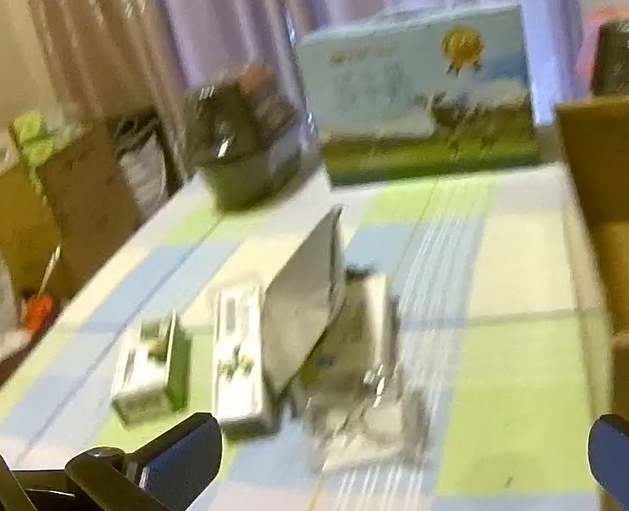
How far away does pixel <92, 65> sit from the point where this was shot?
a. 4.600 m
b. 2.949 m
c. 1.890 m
c.
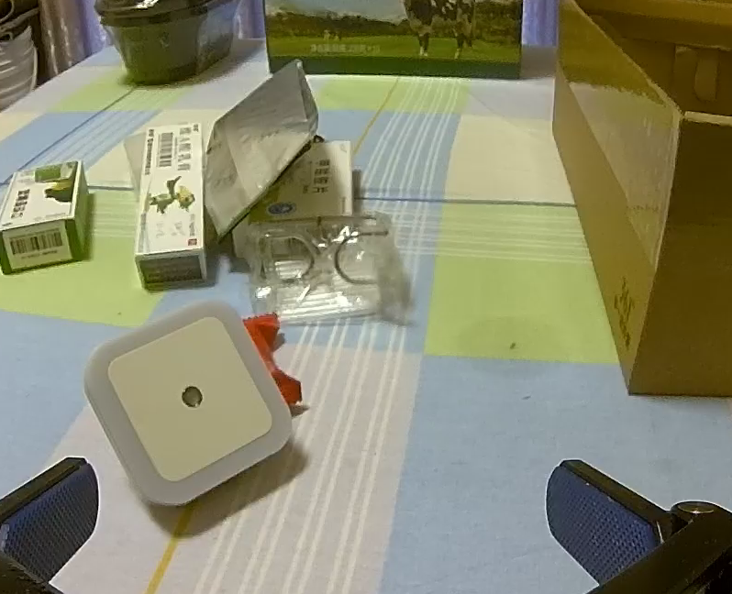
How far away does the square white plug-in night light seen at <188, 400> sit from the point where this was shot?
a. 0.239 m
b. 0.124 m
a.
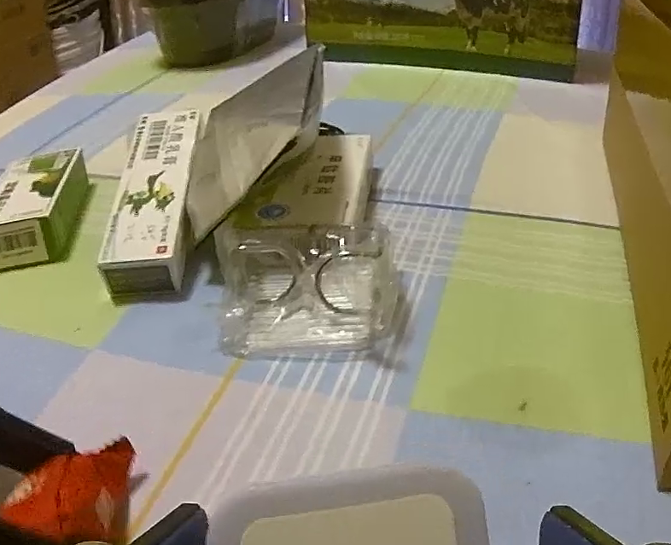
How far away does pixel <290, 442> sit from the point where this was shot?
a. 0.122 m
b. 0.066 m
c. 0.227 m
c.
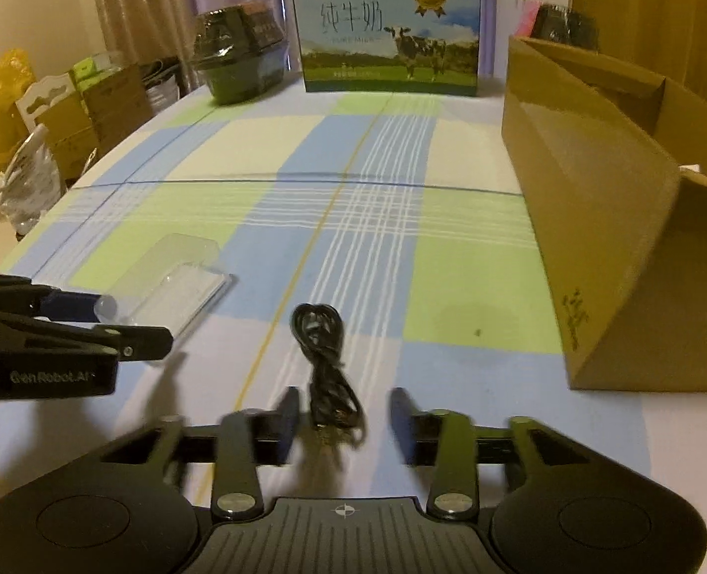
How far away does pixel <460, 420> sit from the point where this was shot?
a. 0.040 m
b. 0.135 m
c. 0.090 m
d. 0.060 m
c.
